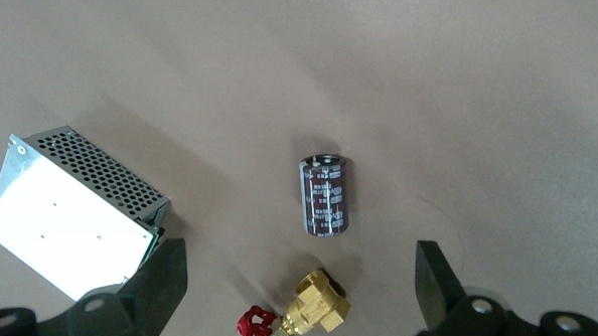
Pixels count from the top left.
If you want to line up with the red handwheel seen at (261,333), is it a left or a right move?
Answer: Left, judging by the image.
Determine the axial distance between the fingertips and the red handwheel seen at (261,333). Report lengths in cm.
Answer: The red handwheel seen at (261,333) is 10.2 centimeters ahead.
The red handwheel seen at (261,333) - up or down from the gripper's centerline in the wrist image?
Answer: I'd say down.
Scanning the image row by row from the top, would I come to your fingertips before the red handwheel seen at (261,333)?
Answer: Yes.
